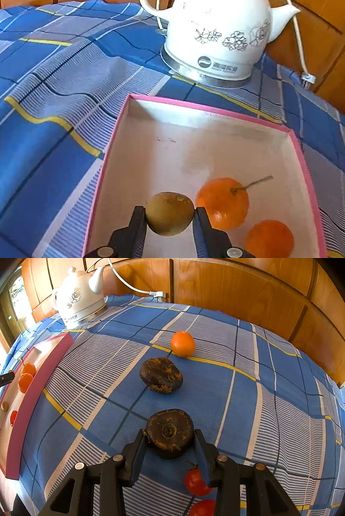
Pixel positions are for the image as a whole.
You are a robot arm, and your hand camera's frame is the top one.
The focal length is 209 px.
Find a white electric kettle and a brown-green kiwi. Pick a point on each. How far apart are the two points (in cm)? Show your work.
White electric kettle: pixel (217, 24), depth ~ 20.9 cm
Brown-green kiwi: pixel (169, 213), depth ~ 10.5 cm
Difference across the image ~ 19.9 cm
Depth difference = 20.9 - 10.5 = 10.4 cm
Distance = sqrt(difference across the image**2 + depth difference**2) = sqrt(19.9**2 + 10.4**2) = 22.5 cm
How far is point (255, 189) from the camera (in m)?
0.188
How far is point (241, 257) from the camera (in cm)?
7.2
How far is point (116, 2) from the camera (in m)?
0.411
